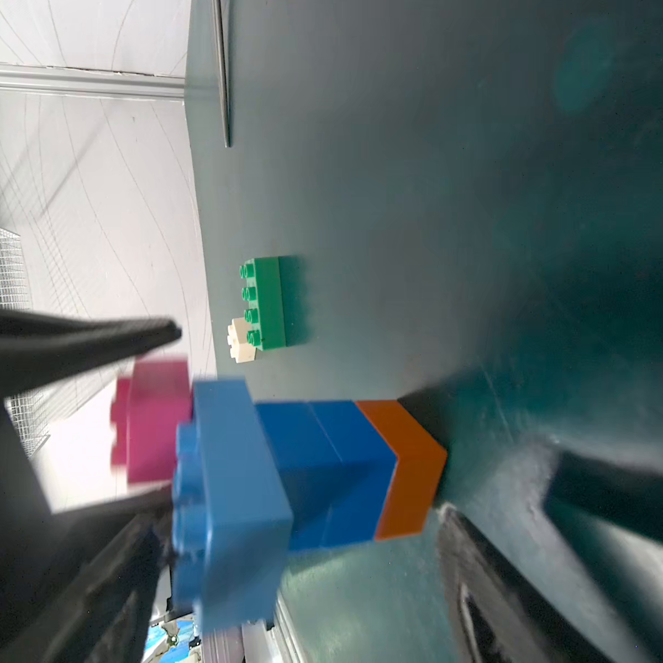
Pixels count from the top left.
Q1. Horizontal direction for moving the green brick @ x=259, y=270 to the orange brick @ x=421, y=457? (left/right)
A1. right

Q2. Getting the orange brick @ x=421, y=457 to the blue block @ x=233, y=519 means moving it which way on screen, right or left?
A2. left

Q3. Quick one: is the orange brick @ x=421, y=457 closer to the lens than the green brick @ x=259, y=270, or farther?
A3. closer

